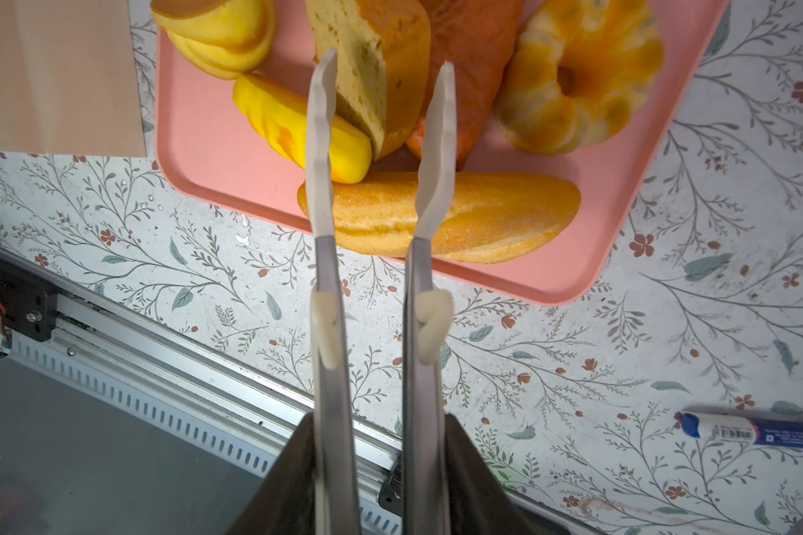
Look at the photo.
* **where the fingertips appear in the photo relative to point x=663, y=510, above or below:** above
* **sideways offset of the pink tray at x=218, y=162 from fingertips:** left 139 millimeters
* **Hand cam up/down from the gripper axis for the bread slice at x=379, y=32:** up
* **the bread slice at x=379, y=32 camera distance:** 125 millimeters
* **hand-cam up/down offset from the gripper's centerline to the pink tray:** up 41 millimeters
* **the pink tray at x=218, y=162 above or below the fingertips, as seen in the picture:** above
